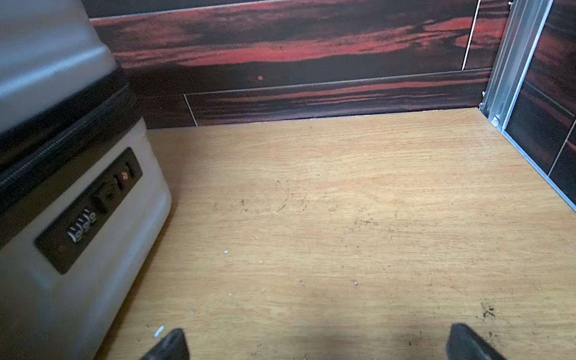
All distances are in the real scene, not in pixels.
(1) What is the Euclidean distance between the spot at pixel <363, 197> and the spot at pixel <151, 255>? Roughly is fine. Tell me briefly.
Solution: The distance is about 22 cm.
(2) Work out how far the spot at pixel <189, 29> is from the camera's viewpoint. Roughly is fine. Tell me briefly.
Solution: It's 42 cm away.
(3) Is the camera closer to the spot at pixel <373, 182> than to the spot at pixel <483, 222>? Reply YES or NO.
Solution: NO.
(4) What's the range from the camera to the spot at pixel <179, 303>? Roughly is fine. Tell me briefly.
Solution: Approximately 23 cm.
